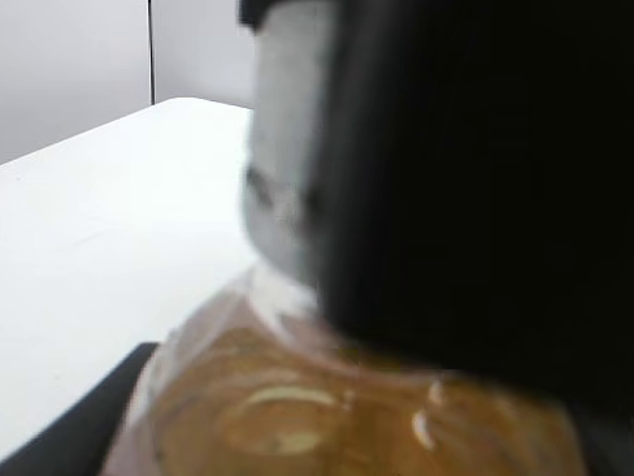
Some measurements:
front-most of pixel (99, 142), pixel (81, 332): pixel (81, 332)
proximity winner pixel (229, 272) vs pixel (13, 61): pixel (229, 272)
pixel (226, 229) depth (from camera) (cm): 48.3
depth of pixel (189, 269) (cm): 42.8
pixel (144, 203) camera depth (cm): 50.9
